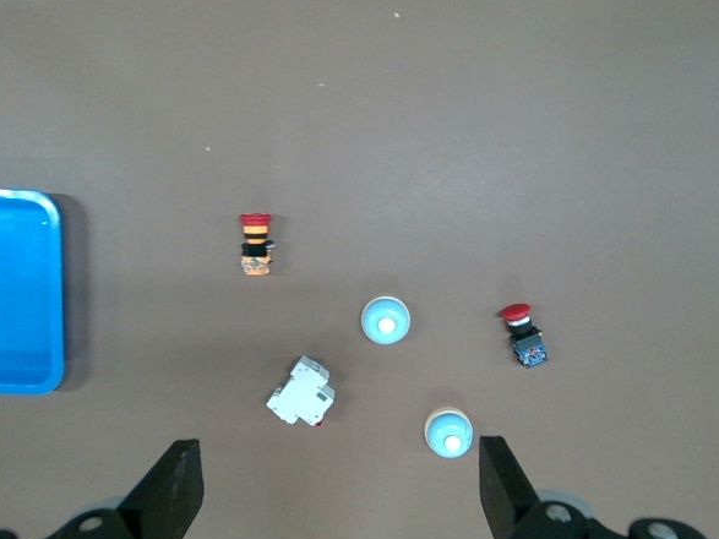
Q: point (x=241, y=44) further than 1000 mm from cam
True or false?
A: false
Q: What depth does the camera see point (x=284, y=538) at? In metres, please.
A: 0.669 m
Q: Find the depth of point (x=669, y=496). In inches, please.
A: 25.6 in
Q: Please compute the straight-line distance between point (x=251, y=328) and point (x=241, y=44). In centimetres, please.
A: 36.6 cm
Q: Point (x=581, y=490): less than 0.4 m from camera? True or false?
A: false
